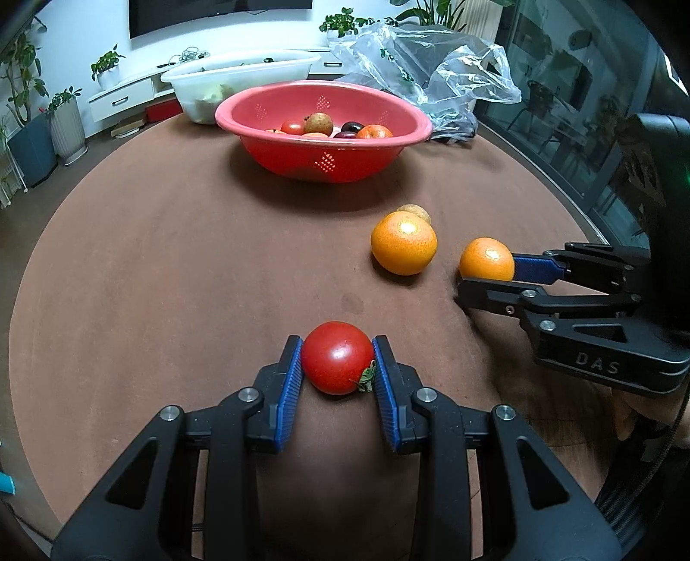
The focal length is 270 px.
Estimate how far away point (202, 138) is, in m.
0.263
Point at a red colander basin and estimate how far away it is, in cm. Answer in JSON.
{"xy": [331, 160], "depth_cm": 17.7}
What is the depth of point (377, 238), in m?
0.149
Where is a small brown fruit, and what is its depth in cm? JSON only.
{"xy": [317, 121], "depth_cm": 20.8}
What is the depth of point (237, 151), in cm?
24.4
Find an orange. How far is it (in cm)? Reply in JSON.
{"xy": [403, 240], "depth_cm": 14.2}
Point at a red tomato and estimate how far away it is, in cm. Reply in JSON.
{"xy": [336, 351], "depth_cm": 10.3}
